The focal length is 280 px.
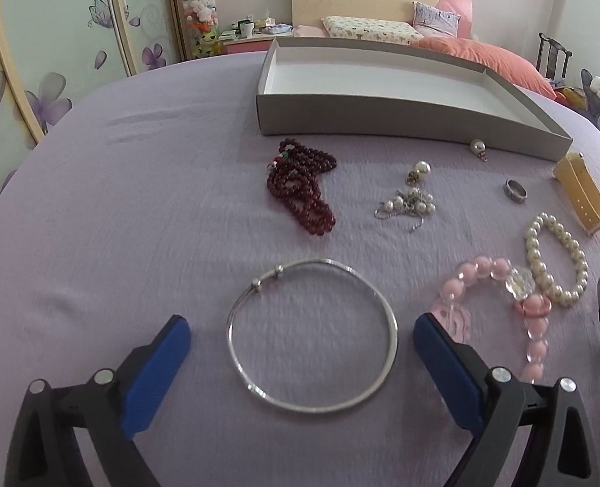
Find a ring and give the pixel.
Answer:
(515, 190)

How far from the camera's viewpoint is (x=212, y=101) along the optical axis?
0.247 metres

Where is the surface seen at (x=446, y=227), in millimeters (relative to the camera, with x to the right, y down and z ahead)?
(86, -10, 147)

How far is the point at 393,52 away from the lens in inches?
12.02

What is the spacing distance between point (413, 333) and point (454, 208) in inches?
3.57

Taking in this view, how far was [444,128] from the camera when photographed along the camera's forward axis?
0.191 m

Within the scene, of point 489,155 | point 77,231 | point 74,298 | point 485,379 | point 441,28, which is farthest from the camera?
point 441,28

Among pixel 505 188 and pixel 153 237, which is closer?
pixel 153 237

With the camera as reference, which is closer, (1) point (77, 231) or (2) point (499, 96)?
(1) point (77, 231)

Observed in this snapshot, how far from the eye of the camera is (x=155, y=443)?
0.083m

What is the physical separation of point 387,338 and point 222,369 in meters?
0.072

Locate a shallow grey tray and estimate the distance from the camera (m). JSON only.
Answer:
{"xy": [395, 120], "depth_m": 0.189}

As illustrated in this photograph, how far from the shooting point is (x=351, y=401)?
3.75 inches

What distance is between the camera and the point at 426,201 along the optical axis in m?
0.154

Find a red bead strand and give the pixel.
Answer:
[304,192]

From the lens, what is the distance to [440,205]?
0.157 metres

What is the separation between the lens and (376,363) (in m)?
0.105

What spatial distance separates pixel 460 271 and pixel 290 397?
101 mm

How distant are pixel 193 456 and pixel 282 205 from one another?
136mm

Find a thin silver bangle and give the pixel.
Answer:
(232,341)

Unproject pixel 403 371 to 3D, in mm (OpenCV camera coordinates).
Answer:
(43, 54, 102)
